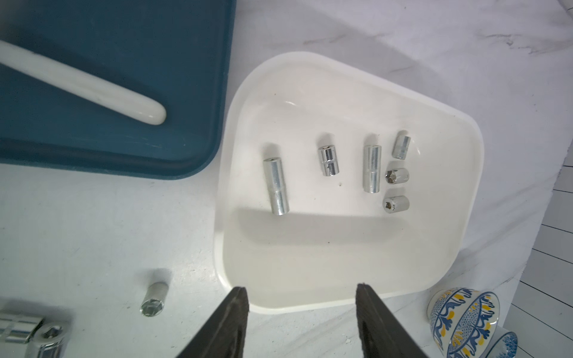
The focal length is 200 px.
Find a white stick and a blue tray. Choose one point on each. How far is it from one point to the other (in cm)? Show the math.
White stick: pixel (84, 80), depth ~ 11.9 cm
Blue tray: pixel (93, 130), depth ~ 13.5 cm
Gap in the image plane ~ 2.7 cm
Depth gap = 13.5 - 11.9 = 1.6 cm
Distance = sqrt(gap in the image plane**2 + depth gap**2) = sqrt(2.7**2 + 1.6**2) = 3.1 cm
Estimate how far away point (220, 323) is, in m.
0.067
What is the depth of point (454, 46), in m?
0.239
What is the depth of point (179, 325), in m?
0.187
